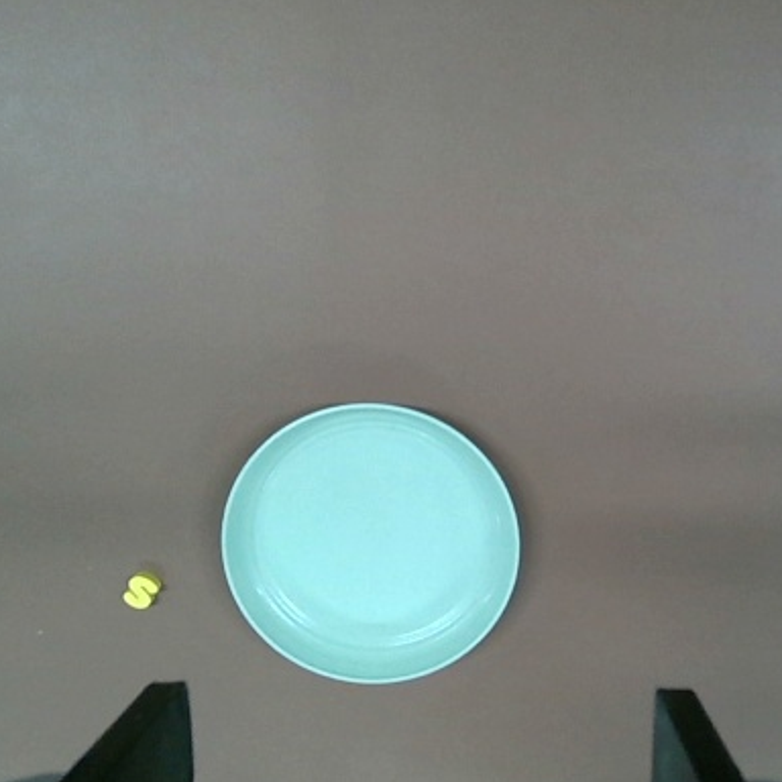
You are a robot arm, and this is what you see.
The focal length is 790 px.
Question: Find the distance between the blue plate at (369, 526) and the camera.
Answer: 541 millimetres

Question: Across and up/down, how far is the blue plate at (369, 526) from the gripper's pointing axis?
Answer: Left: 62 millimetres, then down: 58 millimetres

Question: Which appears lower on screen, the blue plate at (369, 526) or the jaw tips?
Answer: The jaw tips

